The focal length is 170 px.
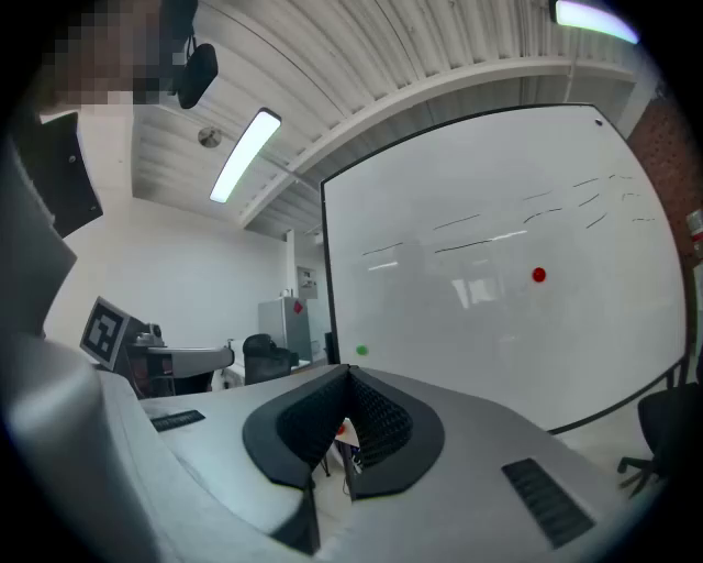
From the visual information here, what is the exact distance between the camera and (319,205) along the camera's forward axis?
2.990 m

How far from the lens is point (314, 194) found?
2.681m

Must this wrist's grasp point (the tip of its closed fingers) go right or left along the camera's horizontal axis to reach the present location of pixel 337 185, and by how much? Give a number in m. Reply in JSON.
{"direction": "left", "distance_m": 0.050}

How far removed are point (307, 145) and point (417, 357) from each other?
242.6 centimetres

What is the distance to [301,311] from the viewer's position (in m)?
2.701

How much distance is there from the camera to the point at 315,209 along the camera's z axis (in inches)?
122.15

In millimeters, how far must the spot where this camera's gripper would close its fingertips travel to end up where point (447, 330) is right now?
413

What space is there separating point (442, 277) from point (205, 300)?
10.061 ft

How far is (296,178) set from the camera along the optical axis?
192.0cm

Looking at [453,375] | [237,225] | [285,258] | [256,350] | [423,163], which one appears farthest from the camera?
[285,258]

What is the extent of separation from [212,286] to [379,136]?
129.61 inches

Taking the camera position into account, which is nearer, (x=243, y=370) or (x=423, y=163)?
(x=423, y=163)

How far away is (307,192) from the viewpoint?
2618mm

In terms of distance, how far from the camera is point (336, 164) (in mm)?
2106

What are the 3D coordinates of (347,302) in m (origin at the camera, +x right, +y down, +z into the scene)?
(-0.011, 0.083, 0.583)

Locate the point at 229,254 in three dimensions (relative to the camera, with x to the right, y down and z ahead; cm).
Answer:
(-216.6, -44.4, 255.8)

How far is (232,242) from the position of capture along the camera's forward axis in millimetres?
2637

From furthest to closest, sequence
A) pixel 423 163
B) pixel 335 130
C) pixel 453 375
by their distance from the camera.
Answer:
pixel 335 130 > pixel 423 163 > pixel 453 375

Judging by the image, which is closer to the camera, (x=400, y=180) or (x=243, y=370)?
(x=400, y=180)

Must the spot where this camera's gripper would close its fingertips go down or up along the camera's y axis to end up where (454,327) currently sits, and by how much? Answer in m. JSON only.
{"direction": "down", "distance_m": 0.076}

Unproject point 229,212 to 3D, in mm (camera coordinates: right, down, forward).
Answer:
(-2219, -1218, 2514)

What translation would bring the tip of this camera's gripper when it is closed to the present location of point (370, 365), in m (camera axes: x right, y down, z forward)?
(0.073, 0.230, 0.400)

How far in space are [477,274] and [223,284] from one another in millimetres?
3194

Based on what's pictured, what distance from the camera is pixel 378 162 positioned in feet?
1.927

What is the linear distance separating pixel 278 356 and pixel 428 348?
119.9cm

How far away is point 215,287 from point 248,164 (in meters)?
1.989

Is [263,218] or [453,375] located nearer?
[453,375]
